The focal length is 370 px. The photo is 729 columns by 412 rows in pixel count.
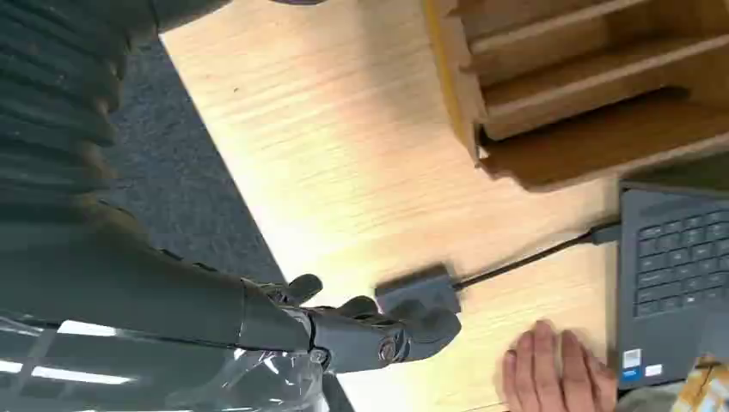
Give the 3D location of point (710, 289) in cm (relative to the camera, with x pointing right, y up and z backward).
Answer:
(32.0, -7.5, -34.1)

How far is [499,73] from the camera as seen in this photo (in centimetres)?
27.2

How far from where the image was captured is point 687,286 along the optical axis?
34.0cm

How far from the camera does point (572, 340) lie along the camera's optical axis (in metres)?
0.37

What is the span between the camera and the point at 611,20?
0.844ft

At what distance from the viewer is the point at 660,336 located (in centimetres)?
37.1

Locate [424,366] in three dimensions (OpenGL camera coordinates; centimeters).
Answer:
(6.4, -16.9, -39.8)

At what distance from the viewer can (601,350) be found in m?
0.40

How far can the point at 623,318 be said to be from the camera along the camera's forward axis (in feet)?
1.18

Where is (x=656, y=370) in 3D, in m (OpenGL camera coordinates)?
(0.311, -0.173, -0.393)

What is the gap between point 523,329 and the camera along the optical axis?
0.38 m

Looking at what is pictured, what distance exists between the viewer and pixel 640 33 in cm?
25.3
